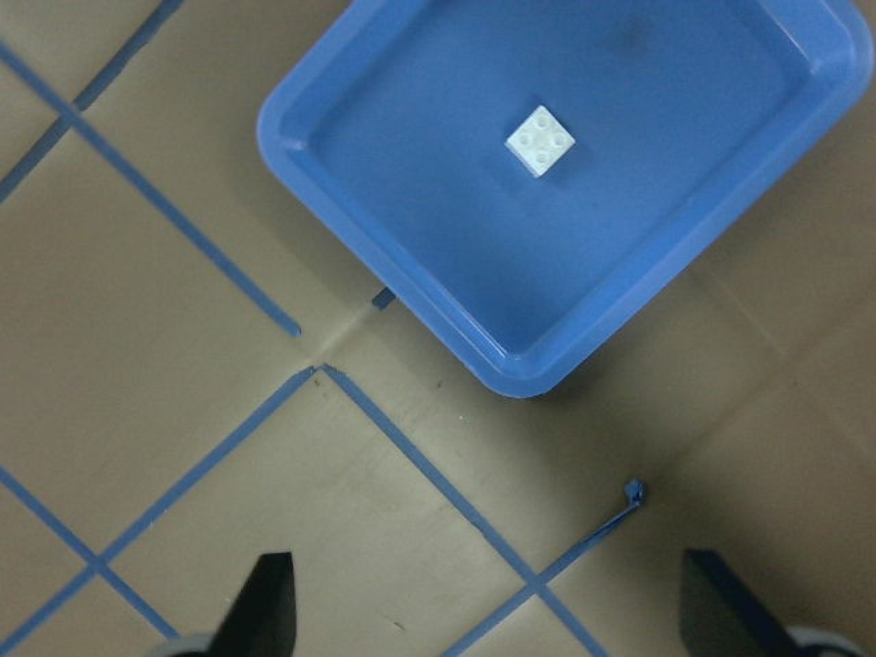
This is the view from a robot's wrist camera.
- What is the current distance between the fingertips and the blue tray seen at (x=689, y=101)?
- 38.0 centimetres.
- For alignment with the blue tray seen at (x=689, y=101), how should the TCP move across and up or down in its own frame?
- Right by 15.4 centimetres, up by 18.2 centimetres.
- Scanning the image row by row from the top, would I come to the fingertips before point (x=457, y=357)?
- No.
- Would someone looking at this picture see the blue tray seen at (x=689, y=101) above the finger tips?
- Yes.
